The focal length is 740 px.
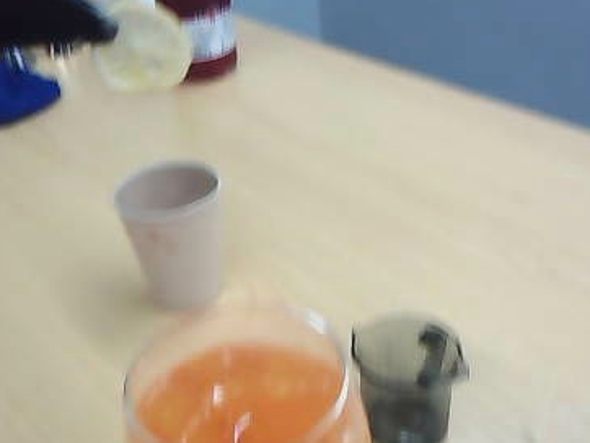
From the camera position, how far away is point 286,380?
227 millimetres

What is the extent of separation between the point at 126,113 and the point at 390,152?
12.34 inches

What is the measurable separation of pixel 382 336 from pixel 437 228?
194 millimetres

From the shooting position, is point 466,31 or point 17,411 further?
point 466,31

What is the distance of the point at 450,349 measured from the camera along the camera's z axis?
1.359 feet

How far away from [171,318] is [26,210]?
0.228 m

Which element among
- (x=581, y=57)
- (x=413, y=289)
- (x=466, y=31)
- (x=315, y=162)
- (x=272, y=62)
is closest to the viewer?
(x=413, y=289)

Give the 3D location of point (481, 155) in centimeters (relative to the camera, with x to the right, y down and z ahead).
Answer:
(17.0, -6.0, 69.5)

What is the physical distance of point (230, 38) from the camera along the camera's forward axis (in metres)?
0.889

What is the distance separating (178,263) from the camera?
505mm

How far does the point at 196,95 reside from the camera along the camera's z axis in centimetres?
86.3

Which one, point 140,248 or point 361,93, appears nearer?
point 140,248

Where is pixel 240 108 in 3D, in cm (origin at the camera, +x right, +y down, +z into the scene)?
(-6.0, -12.5, 82.3)

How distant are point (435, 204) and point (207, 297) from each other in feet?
0.711

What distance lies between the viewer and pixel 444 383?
39.1 centimetres

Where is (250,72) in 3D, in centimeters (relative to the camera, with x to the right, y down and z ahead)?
(-5.4, -17.9, 90.4)

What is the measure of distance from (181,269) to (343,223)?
0.542 ft

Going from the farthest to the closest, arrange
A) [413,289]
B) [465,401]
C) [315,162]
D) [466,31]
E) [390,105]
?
[466,31] > [390,105] > [315,162] > [413,289] > [465,401]

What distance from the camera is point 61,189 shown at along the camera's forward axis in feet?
2.312

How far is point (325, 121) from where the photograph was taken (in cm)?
77.9

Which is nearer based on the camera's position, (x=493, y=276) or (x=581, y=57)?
(x=493, y=276)

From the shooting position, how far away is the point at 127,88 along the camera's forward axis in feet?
1.371

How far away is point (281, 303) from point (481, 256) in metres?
0.158
